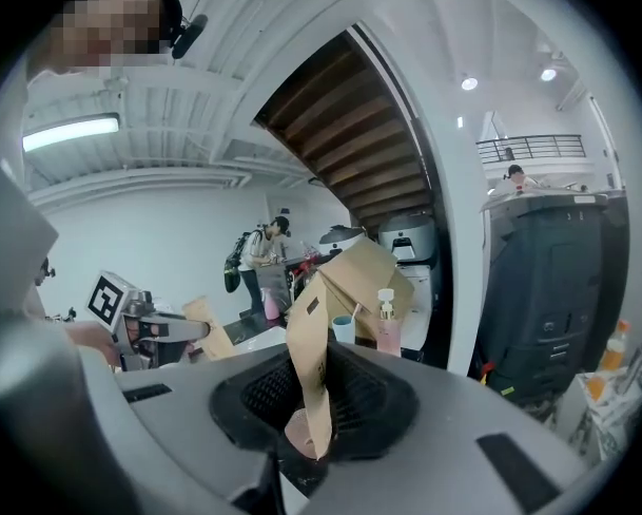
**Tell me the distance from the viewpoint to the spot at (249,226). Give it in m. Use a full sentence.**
The spot at (249,226) has a depth from the camera of 2.66 m.

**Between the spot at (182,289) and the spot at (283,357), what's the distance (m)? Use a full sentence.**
In the real scene, the spot at (182,289) and the spot at (283,357) are separated by 2.67 m, point to point.

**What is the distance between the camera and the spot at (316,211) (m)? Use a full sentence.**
In this image, the depth of the spot at (316,211) is roughly 3.80 m.

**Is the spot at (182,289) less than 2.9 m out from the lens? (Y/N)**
Y.

